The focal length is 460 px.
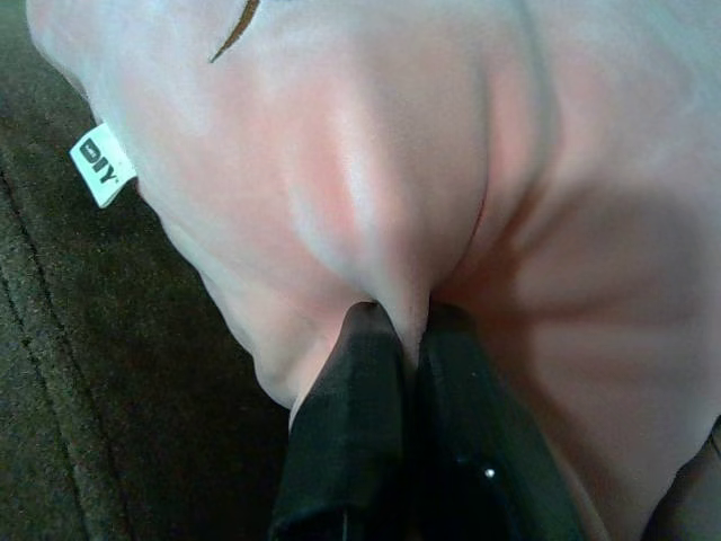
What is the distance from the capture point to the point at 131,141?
0.118 m

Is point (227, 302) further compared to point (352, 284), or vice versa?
point (227, 302)

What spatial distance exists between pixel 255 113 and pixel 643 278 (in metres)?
0.091

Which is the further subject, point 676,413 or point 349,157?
point 676,413

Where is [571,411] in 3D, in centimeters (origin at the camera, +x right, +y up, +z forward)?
(4.9, -3.4, 10.8)

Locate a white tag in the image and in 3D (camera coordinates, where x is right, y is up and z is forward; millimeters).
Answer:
[103, 163], at (-74, 30, 130)

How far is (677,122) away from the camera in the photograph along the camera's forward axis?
0.101 meters

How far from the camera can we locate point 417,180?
0.080 m

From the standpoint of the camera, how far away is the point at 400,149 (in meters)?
0.080

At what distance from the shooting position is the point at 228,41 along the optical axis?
94 mm

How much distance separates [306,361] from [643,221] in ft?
0.270

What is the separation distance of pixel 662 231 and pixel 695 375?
0.120 feet

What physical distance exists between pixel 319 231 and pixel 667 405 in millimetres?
92

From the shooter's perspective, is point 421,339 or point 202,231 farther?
point 202,231

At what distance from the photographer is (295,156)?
86mm

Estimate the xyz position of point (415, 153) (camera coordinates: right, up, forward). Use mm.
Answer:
(9, 20, 81)

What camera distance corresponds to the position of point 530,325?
103 millimetres

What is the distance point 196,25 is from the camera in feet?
0.321

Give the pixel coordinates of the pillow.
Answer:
[394,148]
